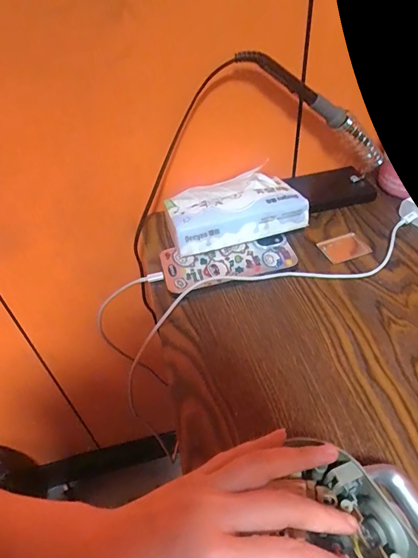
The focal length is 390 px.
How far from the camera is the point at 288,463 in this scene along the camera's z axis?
0.205 metres

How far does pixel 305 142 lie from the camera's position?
18.59 inches

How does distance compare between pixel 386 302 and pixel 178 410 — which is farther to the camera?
pixel 386 302

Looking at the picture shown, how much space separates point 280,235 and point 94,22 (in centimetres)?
26.2

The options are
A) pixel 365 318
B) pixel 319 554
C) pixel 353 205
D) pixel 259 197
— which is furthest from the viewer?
pixel 353 205

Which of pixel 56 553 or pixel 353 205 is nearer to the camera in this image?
pixel 56 553

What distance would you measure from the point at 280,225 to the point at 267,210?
2.3cm

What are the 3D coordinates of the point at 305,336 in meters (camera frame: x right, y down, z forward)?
(0.088, 0.053, 0.355)

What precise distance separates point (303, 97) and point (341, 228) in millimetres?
151

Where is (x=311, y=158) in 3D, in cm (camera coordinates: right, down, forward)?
(12.9, -15.2, 49.0)

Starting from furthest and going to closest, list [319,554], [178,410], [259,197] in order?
1. [259,197]
2. [178,410]
3. [319,554]

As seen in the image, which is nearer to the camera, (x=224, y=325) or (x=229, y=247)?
(x=224, y=325)

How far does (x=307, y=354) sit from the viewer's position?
13.49 inches

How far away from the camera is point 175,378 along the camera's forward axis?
337mm

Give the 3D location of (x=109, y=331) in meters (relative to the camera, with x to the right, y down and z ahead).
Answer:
(-0.157, 0.083, 0.611)

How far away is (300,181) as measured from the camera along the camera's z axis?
50.0cm

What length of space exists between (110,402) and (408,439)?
67.3 cm

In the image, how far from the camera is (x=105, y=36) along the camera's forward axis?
1.011ft

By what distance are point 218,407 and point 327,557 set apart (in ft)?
0.489

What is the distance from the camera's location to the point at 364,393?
0.314 meters

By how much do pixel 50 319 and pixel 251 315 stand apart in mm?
463

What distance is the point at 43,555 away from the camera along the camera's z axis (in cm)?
20.1

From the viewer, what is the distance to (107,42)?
316mm
